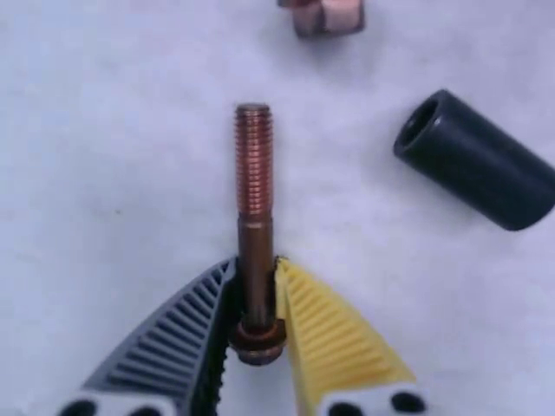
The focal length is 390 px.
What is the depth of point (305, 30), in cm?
8.0
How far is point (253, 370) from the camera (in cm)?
13.7
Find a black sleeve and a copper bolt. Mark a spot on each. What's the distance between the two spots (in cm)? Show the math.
Black sleeve: at (473, 161), depth ≈ 8.5 cm
Copper bolt: at (254, 217), depth ≈ 10.2 cm
Offset across the image ≈ 5.0 cm
Depth offset = 10.2 − 8.5 = 1.7 cm
Distance = √(offset across the image² + depth offset²) = √(5.0² + 1.7²) = 5.3 cm
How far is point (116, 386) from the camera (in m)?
0.080
